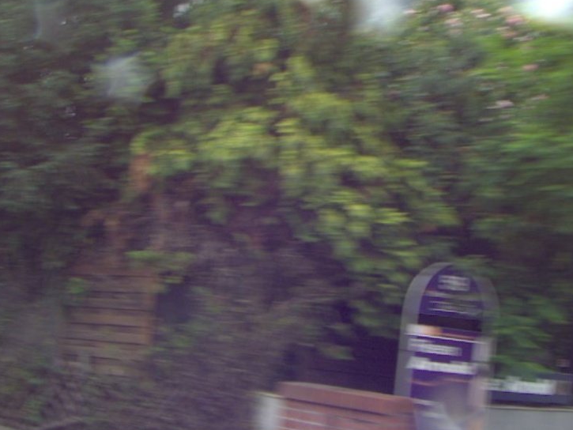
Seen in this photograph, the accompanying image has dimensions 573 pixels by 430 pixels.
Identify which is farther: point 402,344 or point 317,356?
point 402,344

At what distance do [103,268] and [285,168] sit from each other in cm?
233

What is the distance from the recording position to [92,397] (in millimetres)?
7378

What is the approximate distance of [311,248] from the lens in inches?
283

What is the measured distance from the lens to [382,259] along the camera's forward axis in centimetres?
687

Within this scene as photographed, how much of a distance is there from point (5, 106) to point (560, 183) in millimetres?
4945

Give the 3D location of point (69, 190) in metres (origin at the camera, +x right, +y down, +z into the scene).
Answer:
(-2.09, -0.21, 7.63)

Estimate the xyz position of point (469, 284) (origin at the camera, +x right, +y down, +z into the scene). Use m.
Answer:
(1.73, 0.64, 7.37)

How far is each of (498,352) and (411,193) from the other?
6.66ft

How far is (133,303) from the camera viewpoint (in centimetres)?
759

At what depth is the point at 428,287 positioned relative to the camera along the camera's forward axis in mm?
7158

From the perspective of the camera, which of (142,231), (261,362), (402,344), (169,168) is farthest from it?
(402,344)

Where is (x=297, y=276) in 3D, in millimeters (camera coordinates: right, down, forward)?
(95, 521, 6868)

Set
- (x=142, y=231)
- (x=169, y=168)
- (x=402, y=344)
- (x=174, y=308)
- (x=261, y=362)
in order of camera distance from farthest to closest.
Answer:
(x=174, y=308) → (x=402, y=344) → (x=142, y=231) → (x=169, y=168) → (x=261, y=362)

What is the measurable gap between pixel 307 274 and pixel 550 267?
2729 mm

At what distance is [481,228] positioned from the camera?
7225mm

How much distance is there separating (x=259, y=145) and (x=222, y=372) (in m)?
1.87

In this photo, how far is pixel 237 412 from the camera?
661 cm

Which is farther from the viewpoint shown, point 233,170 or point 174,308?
point 174,308

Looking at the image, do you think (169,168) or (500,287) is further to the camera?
(500,287)

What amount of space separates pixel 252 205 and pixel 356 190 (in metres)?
0.94

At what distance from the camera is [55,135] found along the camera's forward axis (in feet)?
25.4

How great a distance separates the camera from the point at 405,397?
270 inches
